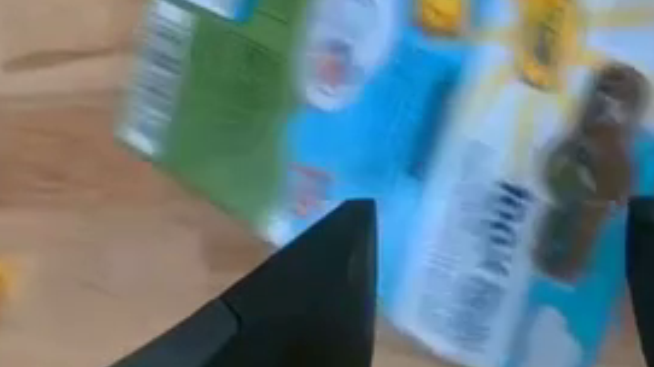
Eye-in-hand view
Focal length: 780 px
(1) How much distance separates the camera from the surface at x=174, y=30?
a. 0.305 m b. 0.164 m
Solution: b
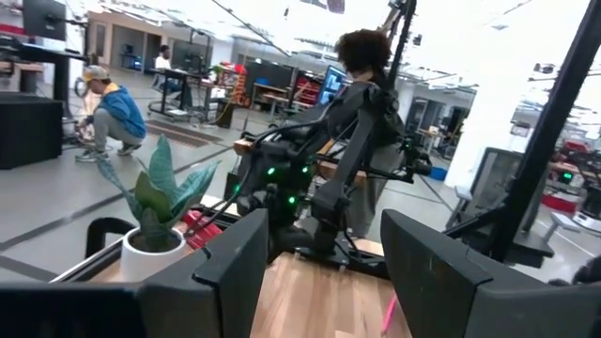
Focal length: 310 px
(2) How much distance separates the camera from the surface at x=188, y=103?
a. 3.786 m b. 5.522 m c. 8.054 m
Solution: b
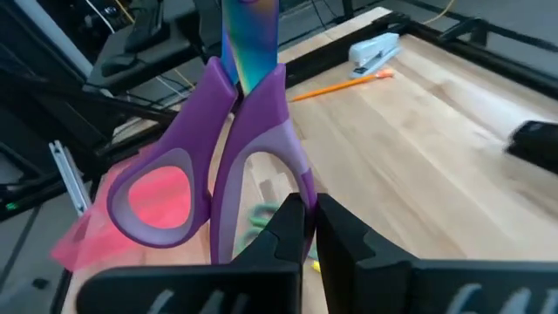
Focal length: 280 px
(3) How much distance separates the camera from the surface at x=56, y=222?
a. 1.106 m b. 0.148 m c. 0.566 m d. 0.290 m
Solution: c
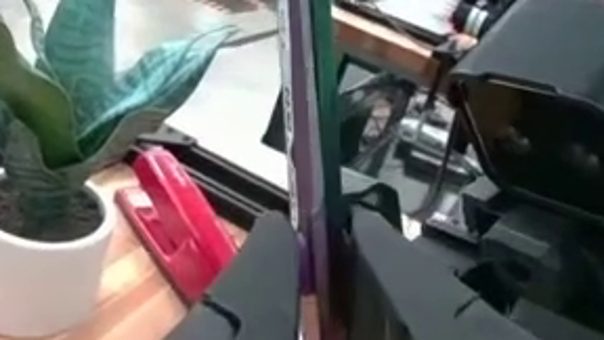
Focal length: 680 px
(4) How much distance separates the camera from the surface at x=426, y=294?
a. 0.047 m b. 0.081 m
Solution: b
